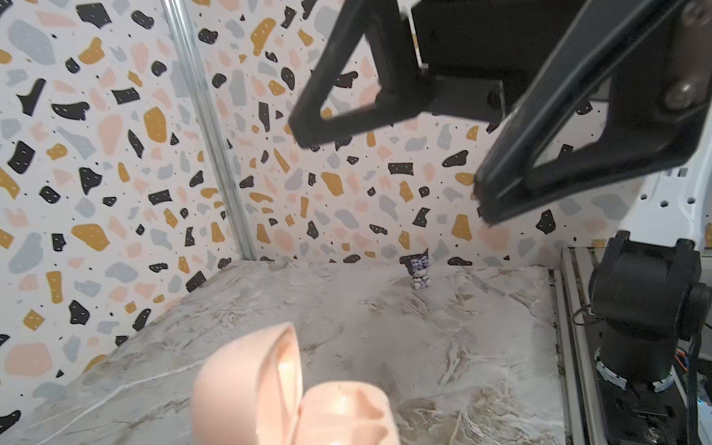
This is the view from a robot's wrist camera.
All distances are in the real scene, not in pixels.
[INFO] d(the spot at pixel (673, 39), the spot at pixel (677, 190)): 31.6 cm
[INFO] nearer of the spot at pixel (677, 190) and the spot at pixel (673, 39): the spot at pixel (673, 39)
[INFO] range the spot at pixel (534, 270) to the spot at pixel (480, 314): 16.5 cm
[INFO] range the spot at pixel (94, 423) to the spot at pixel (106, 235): 31.9 cm
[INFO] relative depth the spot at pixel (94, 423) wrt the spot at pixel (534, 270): -18.9 cm
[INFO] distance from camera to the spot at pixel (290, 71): 79.8 cm
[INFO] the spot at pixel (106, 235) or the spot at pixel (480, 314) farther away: the spot at pixel (106, 235)
